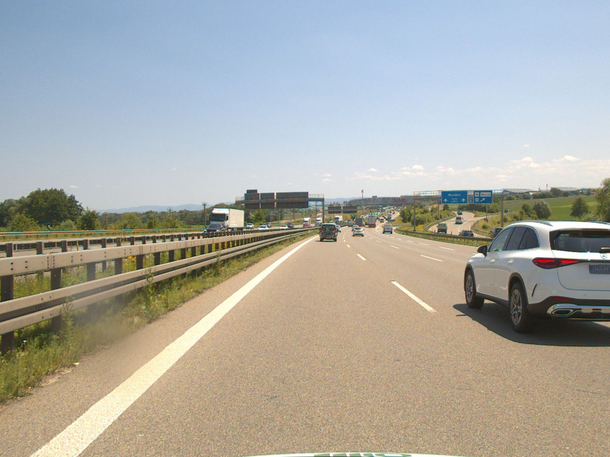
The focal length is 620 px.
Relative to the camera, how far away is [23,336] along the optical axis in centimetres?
799

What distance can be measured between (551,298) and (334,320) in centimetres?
361

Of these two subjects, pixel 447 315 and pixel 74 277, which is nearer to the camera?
pixel 447 315

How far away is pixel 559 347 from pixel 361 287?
831 cm

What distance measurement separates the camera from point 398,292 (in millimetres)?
14836

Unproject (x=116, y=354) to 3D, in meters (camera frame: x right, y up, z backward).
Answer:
(-2.24, -1.43, -7.41)

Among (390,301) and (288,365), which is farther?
(390,301)

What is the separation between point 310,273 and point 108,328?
12.6 m

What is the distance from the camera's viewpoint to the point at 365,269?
23.0 metres

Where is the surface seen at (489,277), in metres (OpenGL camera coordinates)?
(3.24, -0.82, -10.71)

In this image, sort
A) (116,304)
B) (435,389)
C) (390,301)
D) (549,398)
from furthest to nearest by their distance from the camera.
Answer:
(390,301) → (116,304) → (435,389) → (549,398)

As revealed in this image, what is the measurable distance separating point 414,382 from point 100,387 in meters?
3.05

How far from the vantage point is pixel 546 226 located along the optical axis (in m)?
9.03

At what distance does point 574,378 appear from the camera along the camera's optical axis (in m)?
6.34

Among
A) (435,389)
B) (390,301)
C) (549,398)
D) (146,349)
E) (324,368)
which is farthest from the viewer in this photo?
(390,301)

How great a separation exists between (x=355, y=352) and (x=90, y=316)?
4.51 m

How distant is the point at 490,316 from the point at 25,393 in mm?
7720

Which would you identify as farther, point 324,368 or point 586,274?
point 586,274

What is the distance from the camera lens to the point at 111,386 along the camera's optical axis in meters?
5.97

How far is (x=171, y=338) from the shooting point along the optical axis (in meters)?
8.58

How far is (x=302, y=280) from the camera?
1778 centimetres

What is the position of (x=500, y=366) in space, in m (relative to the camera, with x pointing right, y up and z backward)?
(2.23, -1.50, -6.94)

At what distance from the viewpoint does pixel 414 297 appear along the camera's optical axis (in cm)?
1383
